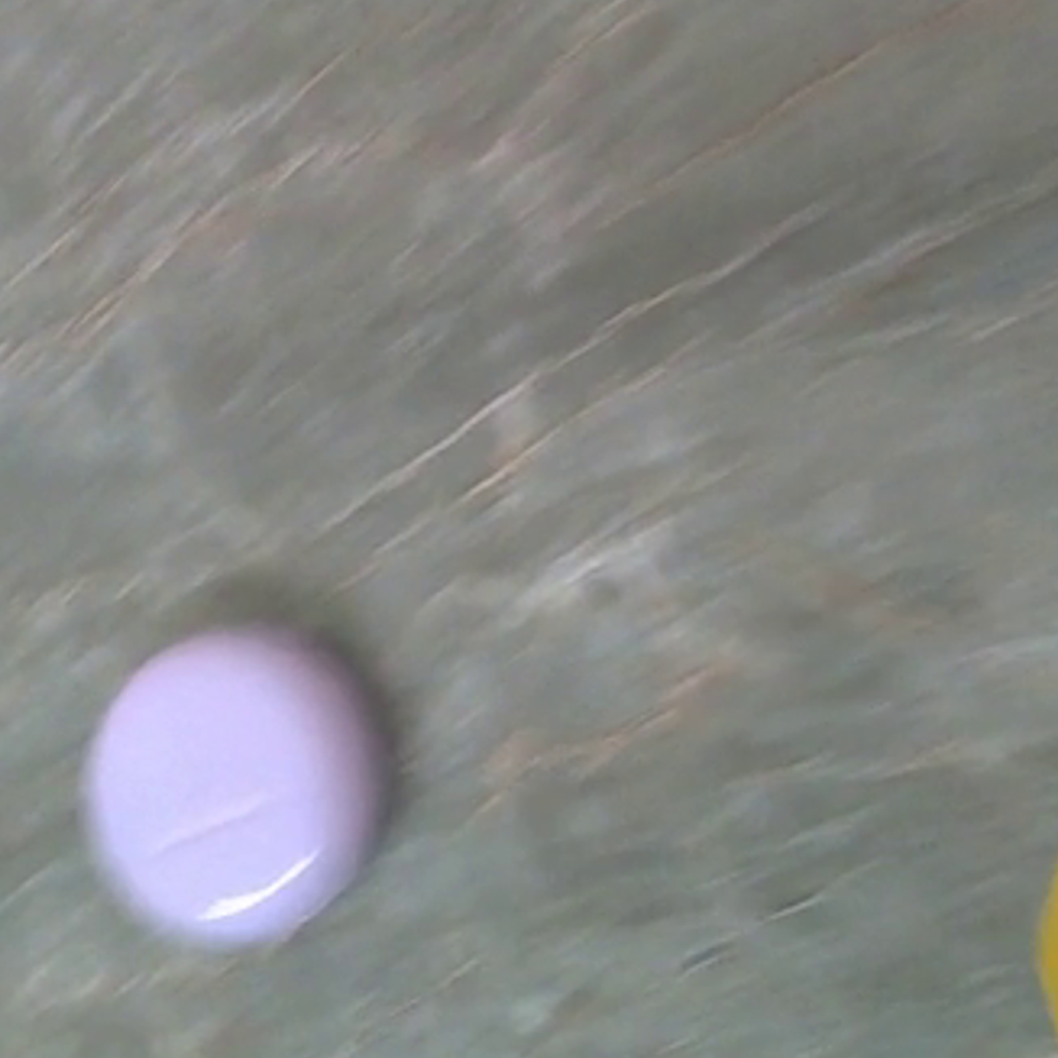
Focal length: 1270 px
Prompt: To pick up the lilac case at (231, 787), how wide is it across?
A. 5.2 cm
B. 15.7 cm
C. 27.4 cm
D. 9.0 cm
Response: A.

Prompt: i need the depth for the lilac case at (231, 787)
A. 38.3 cm
B. 74.1 cm
C. 19.8 cm
D. 10.2 cm
Response: C.

